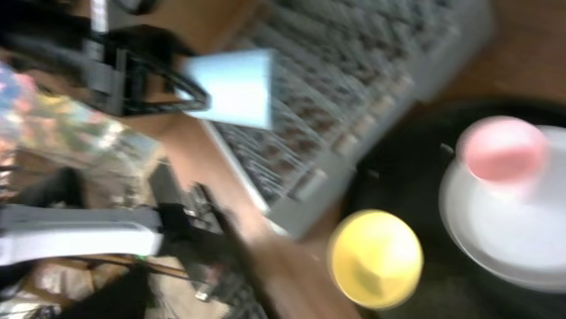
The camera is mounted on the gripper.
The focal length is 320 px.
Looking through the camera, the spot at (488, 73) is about 18.7in away.
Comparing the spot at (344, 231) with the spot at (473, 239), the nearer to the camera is the spot at (473, 239).
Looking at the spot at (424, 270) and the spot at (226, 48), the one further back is the spot at (226, 48).
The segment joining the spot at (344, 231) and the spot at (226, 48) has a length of 23.1in.
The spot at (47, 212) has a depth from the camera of 17.3in.
